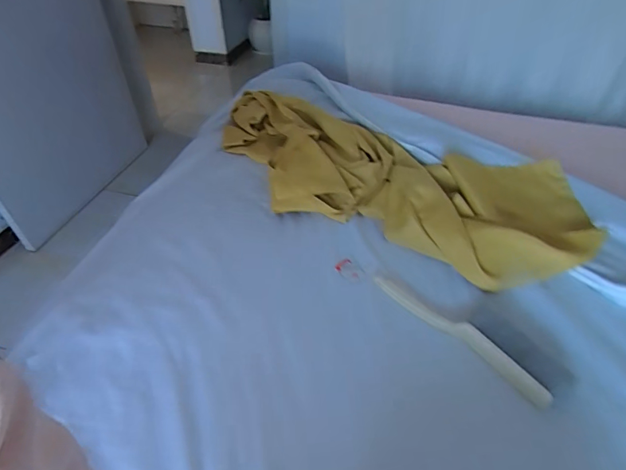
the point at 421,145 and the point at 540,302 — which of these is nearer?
the point at 540,302

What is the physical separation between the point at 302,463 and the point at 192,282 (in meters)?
0.324

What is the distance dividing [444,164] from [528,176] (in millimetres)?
179

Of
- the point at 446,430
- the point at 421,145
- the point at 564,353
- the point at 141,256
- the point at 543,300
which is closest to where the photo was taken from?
the point at 446,430

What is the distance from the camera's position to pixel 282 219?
76.0 cm

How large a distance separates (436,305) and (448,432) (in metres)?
0.185

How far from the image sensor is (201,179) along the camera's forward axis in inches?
34.94

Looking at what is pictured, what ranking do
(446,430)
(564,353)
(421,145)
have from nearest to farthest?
(446,430) < (564,353) < (421,145)

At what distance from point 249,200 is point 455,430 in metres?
0.539

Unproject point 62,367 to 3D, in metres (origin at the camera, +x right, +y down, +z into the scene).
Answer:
(-0.346, 0.183, 0.533)

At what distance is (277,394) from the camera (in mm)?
524

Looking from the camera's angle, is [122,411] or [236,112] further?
[236,112]

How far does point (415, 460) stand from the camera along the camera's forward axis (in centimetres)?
47.8

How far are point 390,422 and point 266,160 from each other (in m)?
0.610

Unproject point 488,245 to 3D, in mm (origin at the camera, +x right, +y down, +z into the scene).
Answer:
(291, 17, 640)

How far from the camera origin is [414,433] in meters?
0.493

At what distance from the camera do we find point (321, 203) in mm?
756

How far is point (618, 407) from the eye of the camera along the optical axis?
0.502m

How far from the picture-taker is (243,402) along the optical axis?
0.516m

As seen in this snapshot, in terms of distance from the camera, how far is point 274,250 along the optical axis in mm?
704

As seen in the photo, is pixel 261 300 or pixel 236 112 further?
pixel 236 112

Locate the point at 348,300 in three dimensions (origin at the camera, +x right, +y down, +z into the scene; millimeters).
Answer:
(58, 106, 628)

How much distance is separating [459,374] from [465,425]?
6.4 cm
